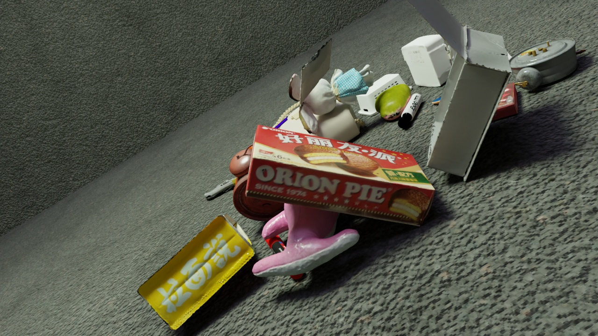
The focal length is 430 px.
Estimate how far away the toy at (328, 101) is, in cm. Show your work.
Edges: (290, 84), (372, 84)
True size ≈ 17.9 cm
Size in pixels = 372 - 290 = 82 px
Distance = focal length × true size / size in pixels = 430 × 17.9 / 82 = 93.9 cm
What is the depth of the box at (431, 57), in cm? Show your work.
Edges: (402, 54), (455, 54)
True size ≈ 12.2 cm
Size in pixels = 455 - 402 = 53 px
Distance = focal length × true size / size in pixels = 430 × 12.2 / 53 = 99.0 cm
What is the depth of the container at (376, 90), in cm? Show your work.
Edges: (358, 112), (401, 76)
True size ≈ 13.8 cm
Size in pixels = √((401 - 358)² + (112 - 76)²) = 56 px
Distance = focal length × true size / size in pixels = 430 × 13.8 / 56 = 106.0 cm
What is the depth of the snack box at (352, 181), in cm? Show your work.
Edges: (250, 160), (434, 193)
True size ≈ 25.4 cm
Size in pixels = √((434 - 250)² + (193 - 160)²) = 187 px
Distance = focal length × true size / size in pixels = 430 × 25.4 / 187 = 58.4 cm
